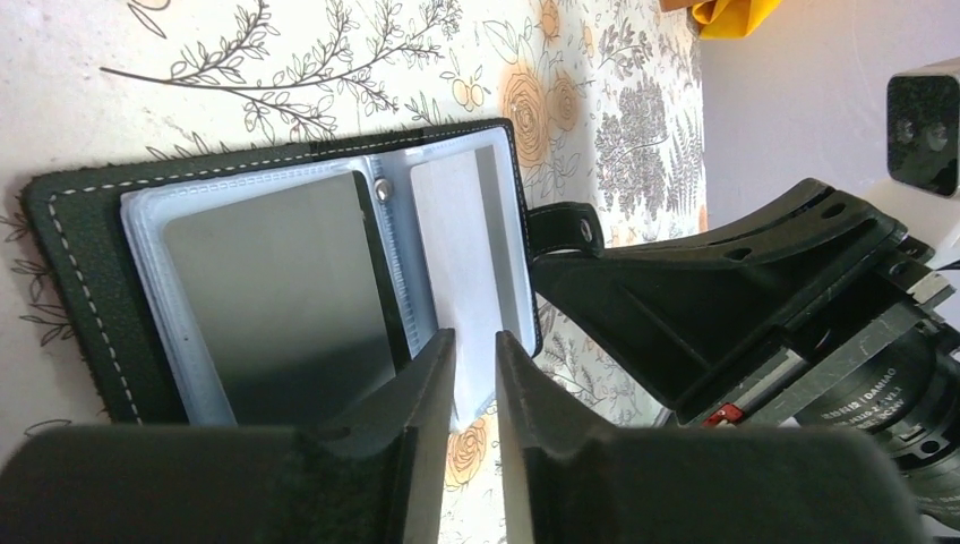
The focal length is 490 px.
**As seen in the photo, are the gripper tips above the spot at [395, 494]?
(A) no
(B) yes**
B

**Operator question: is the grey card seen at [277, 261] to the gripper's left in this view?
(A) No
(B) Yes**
B

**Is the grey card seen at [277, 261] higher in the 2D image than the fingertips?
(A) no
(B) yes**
B

